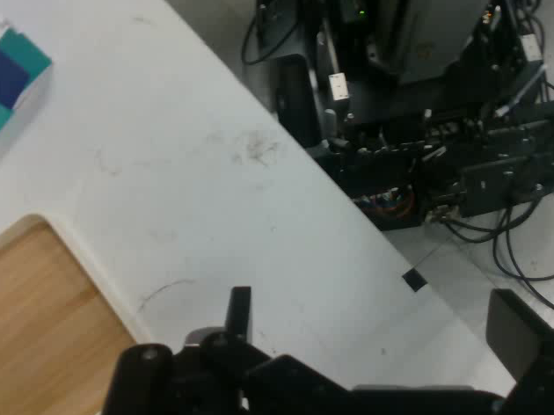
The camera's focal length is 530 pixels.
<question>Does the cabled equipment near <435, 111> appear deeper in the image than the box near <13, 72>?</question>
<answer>yes</answer>
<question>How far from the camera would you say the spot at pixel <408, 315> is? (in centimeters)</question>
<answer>Depth: 46 cm.</answer>
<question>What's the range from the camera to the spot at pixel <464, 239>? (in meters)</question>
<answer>Its depth is about 0.97 m.</answer>
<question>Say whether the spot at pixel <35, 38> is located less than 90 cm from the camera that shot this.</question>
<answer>yes</answer>
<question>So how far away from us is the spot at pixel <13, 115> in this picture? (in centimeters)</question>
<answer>That's 52 cm.</answer>
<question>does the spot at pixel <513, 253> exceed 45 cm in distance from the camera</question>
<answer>yes</answer>
